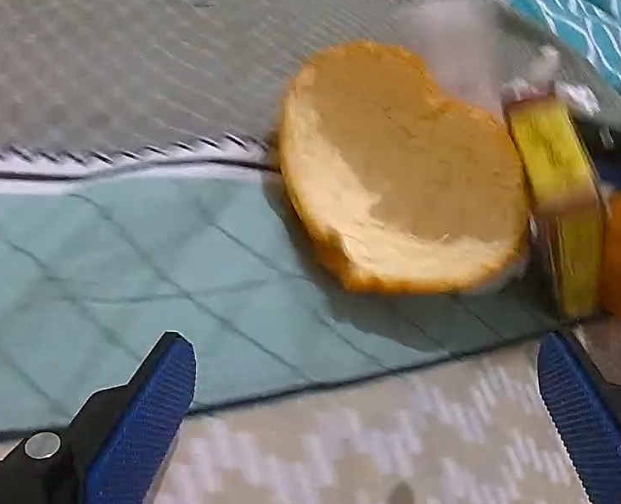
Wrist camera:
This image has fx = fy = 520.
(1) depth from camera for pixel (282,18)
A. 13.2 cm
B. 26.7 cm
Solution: B.
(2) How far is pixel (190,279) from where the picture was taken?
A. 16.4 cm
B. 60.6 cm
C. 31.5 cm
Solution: A.
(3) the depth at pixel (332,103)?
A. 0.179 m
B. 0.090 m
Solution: A.
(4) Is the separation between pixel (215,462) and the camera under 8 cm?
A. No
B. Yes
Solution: A.
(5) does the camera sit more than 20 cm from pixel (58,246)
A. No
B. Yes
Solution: A.
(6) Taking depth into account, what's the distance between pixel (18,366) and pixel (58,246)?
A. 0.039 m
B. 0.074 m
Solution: A.
